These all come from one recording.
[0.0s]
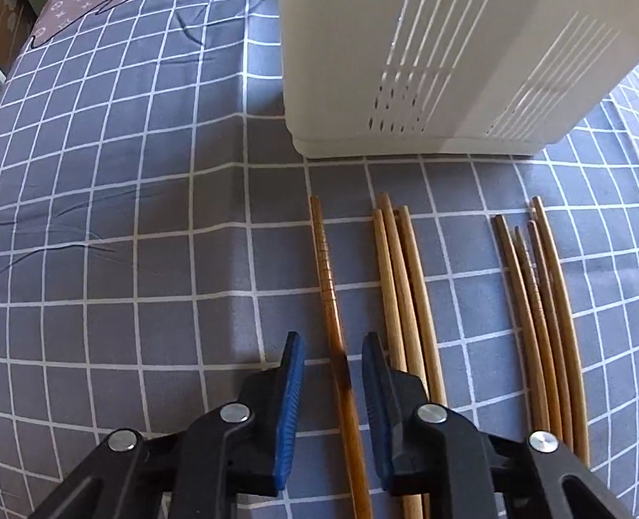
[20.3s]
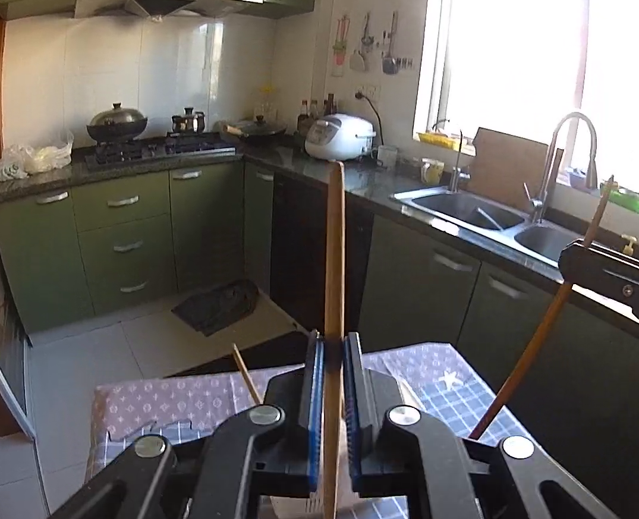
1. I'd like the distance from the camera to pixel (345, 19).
About 171.7 cm.
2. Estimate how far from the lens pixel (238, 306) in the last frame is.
About 192.3 cm.
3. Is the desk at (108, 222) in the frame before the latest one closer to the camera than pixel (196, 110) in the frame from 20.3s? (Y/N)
Y.
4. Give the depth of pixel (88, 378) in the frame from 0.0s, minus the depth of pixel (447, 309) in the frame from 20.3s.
-89.8 cm.
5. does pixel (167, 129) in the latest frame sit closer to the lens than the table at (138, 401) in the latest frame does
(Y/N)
N.
